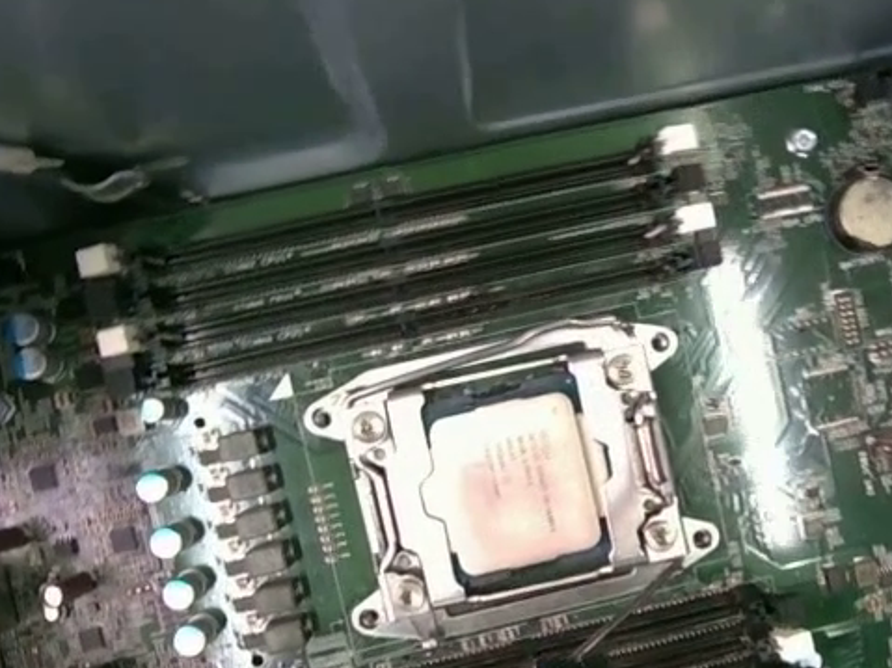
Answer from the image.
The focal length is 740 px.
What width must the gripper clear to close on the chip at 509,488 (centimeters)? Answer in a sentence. The physical width of the chip at 509,488 comes out to 4.4 cm.
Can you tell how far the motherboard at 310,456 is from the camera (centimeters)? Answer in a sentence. Seen from the camera, the motherboard at 310,456 lies at a depth of 19.9 cm.
